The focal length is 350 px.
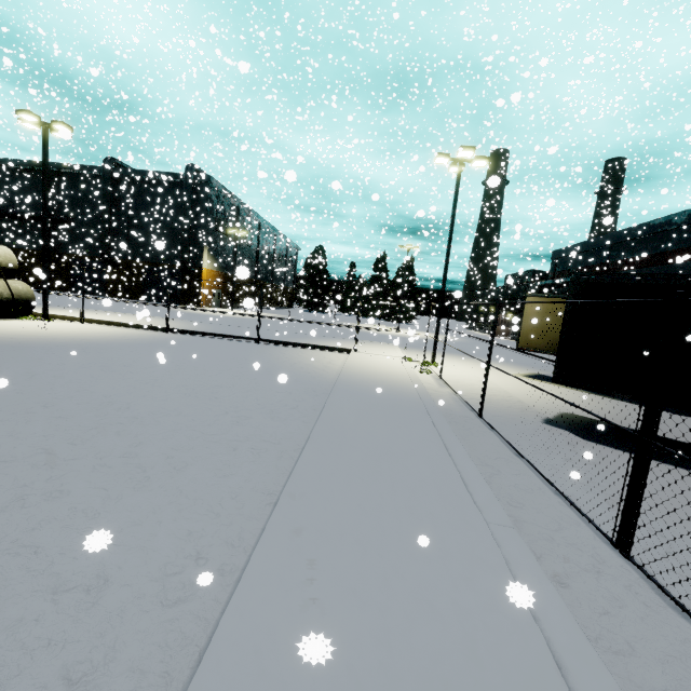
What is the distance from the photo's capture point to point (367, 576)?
10.4ft

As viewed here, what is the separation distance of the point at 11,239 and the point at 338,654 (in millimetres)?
62434

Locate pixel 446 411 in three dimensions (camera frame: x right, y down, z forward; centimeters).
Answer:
(272, 179, 931)

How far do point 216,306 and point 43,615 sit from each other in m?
49.5

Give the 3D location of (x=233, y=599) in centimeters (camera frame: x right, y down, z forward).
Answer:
(-89, 203, 276)

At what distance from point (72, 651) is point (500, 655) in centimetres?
304

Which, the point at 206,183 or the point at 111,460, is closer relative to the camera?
the point at 111,460

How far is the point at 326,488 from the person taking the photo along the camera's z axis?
14.9ft

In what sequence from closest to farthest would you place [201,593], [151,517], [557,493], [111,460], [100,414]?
1. [201,593]
2. [151,517]
3. [111,460]
4. [557,493]
5. [100,414]

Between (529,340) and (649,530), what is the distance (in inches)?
533

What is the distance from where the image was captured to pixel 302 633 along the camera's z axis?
254 centimetres

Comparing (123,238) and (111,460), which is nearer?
(111,460)

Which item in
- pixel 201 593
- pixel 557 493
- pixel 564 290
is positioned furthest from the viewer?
pixel 564 290

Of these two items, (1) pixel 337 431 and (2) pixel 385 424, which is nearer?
(1) pixel 337 431

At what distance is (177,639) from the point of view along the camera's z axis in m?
2.56

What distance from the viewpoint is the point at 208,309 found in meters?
41.0

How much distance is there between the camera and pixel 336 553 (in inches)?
134

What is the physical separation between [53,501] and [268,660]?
326 cm

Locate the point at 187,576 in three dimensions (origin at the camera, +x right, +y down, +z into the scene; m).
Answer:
(-1.43, 2.09, 3.13)

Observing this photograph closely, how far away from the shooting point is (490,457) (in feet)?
21.6

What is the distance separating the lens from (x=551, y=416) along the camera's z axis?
412 inches

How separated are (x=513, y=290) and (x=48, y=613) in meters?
54.9

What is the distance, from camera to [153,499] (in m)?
4.20
